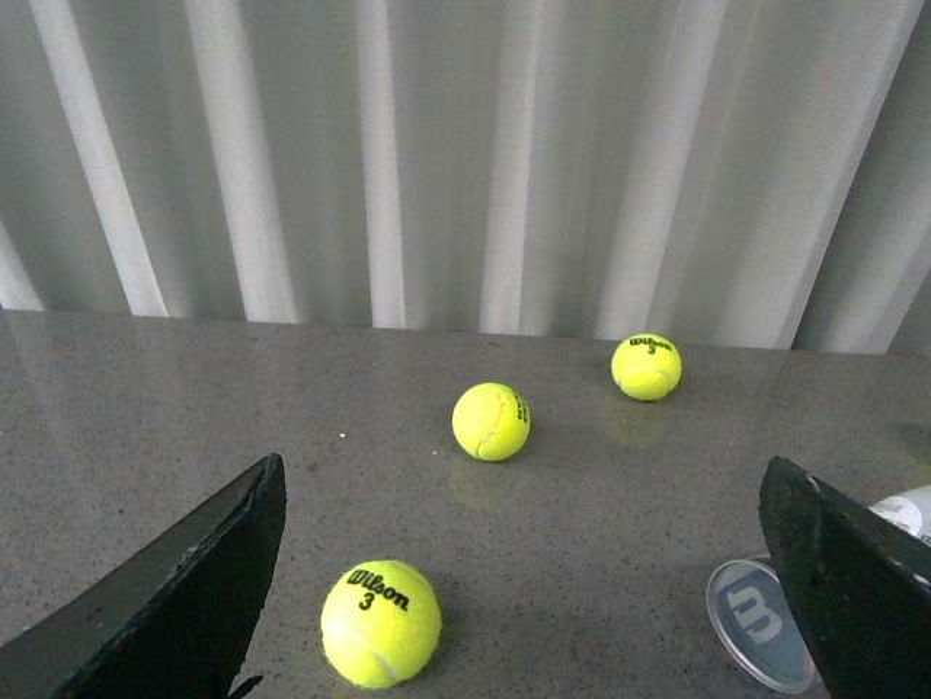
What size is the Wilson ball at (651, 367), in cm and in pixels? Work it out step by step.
Actual size ~ 6.8 cm
Endpoints: (611, 367), (681, 367)
Size in the image = 681 - 611 = 70 px
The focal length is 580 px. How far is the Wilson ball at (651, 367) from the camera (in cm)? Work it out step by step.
Depth = focal length * actual size / size in the image = 580 * 6.8 / 70 = 56.3 cm
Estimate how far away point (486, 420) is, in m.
0.474
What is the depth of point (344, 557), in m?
0.411
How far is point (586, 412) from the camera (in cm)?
57.9
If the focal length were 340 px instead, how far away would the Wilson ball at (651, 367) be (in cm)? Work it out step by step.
Depth = focal length * actual size / size in the image = 340 * 6.8 / 70 = 33.0 cm
